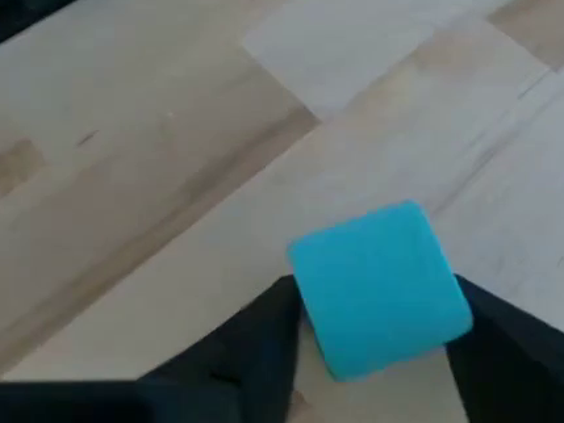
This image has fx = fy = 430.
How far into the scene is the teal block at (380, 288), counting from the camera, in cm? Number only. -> 7.9
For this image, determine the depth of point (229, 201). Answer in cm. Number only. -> 12.3
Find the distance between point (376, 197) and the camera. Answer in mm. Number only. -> 120
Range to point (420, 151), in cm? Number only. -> 12.4
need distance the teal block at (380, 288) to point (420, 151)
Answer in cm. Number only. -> 5.9
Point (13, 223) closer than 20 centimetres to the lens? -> Yes
